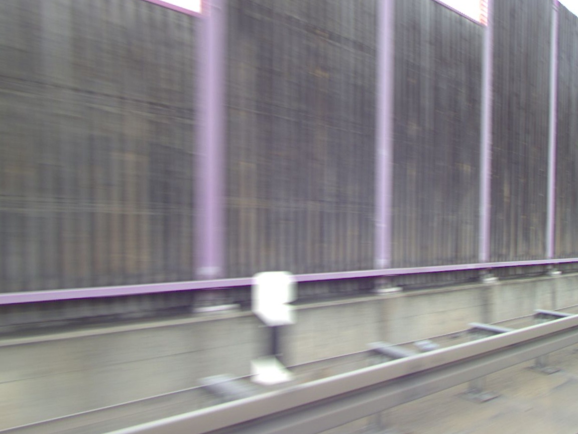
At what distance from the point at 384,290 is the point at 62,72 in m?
3.33

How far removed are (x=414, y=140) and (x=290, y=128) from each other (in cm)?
173

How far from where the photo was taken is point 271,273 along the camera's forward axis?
4.22 meters

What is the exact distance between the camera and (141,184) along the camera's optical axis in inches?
139

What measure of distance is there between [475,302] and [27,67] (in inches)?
199

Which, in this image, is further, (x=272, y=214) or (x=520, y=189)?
(x=520, y=189)

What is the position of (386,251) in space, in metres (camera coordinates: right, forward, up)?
(1.00, 5.09, -0.34)

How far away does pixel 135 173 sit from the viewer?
3478mm

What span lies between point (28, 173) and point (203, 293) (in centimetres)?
140

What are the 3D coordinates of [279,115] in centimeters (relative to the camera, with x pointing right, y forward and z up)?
(-7, 424, 81)

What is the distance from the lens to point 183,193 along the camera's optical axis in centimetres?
368

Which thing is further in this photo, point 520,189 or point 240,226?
point 520,189

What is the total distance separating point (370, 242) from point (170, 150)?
2.21 metres

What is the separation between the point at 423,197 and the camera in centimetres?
546

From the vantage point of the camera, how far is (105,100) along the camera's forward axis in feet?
11.0

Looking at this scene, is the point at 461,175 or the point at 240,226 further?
the point at 461,175

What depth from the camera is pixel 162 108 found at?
3.62 m

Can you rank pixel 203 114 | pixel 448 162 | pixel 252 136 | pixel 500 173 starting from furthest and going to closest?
pixel 500 173 > pixel 448 162 > pixel 252 136 > pixel 203 114

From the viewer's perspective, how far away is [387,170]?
201 inches

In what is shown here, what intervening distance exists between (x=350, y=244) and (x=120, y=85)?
2.45 metres

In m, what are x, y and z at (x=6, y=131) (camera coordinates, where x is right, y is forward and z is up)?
(-1.63, 3.00, 0.47)

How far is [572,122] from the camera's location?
7963 millimetres

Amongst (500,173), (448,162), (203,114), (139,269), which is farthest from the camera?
(500,173)
